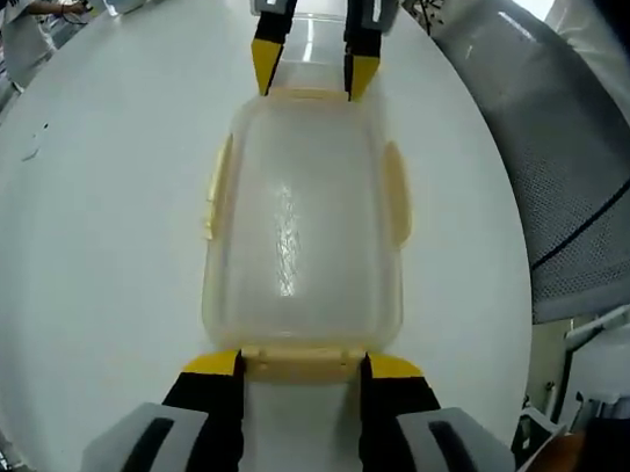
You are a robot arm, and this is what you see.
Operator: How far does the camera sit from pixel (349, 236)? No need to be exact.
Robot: ~0.15 meters
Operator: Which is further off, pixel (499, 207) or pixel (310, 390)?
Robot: Pixel (499, 207)
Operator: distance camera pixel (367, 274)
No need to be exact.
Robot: ~0.14 meters
